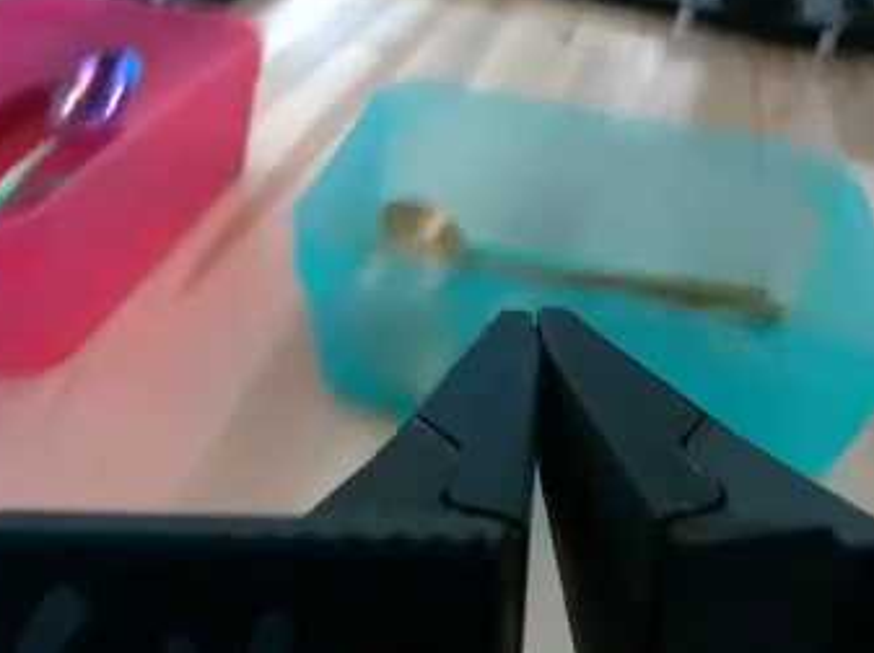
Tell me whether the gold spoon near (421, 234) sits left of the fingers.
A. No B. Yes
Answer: B. Yes
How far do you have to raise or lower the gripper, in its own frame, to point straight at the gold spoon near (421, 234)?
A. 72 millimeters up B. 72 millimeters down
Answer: B. 72 millimeters down
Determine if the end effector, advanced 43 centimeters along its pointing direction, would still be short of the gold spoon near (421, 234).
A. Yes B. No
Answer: B. No
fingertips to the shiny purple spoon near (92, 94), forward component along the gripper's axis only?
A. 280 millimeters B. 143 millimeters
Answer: A. 280 millimeters
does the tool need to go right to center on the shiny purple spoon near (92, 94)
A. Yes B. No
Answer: B. No
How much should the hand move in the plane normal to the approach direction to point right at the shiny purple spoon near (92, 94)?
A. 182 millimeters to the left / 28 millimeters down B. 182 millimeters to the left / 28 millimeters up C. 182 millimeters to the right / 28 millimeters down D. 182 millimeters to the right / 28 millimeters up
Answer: A. 182 millimeters to the left / 28 millimeters down
